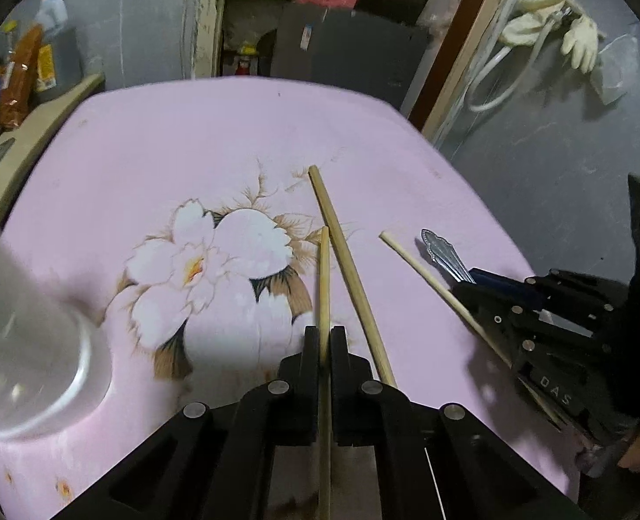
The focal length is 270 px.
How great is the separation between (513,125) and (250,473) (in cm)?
93.1

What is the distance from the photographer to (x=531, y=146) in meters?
0.550

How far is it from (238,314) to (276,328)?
0.068 feet

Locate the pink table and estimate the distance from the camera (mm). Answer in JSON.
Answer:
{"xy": [231, 124], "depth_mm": 224}

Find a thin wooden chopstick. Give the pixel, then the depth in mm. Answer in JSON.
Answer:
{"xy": [323, 278], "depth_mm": 153}

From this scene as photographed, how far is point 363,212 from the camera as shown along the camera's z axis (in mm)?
197

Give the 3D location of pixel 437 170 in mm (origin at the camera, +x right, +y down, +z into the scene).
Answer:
(130, -100, 266)

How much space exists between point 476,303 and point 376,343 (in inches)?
2.88

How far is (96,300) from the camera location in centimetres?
11.3

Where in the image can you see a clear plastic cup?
[26,356]

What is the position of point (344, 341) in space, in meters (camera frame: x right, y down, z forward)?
(0.010, 0.034, 0.108)

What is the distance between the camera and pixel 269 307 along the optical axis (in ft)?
0.451

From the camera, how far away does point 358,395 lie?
0.072 metres

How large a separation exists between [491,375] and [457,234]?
0.120m

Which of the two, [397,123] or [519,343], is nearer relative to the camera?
[519,343]

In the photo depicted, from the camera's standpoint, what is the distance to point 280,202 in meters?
0.182

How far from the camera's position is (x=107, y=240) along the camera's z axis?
133 mm

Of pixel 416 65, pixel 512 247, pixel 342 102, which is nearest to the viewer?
pixel 512 247

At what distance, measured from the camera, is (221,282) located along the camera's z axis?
0.138m
